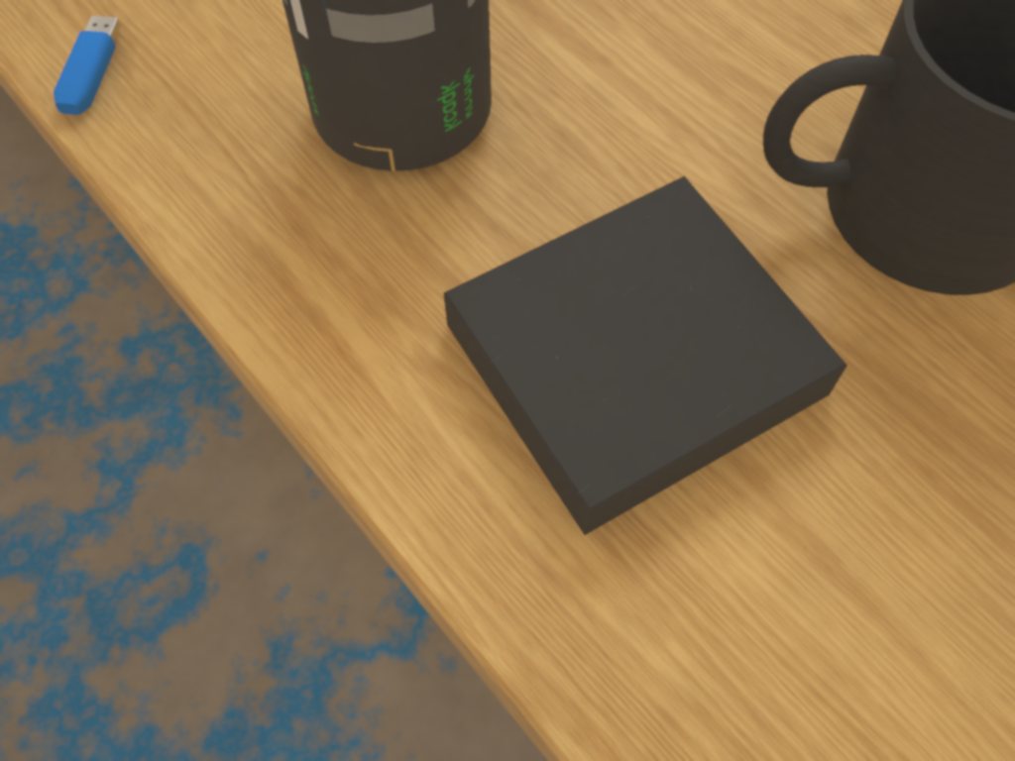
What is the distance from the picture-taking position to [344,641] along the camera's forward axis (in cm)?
94.3

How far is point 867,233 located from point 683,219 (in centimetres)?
7.2

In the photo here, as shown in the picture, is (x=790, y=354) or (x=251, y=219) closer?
(x=790, y=354)

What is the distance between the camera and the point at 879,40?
1.448 feet

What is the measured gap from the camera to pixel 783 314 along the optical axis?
0.35m

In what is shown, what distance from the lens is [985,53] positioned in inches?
14.96

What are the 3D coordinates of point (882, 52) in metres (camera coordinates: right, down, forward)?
(0.130, -0.114, 0.344)

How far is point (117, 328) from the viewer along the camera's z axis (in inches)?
43.70

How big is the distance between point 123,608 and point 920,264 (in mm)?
833

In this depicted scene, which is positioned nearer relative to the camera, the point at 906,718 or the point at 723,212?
the point at 906,718

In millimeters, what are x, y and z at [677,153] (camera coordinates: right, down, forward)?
(70, -94, 411)

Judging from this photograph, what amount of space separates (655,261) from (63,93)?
0.26 m

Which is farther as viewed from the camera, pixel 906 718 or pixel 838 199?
pixel 838 199

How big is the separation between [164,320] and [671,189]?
0.87 metres

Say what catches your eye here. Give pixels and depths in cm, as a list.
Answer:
- plug (86,65): 42.3 cm
- box (638,350): 33.9 cm

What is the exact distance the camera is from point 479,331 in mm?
343

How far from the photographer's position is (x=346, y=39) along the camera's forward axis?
0.34 m

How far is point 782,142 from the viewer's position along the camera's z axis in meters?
0.35
